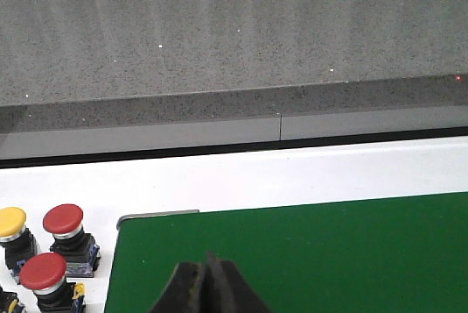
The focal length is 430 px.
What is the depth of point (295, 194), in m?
0.52
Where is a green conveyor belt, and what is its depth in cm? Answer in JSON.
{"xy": [364, 276], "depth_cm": 33.6}
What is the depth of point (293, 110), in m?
0.55
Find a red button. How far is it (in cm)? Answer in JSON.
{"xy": [63, 218], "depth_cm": 40.7}
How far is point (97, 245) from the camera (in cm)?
45.6
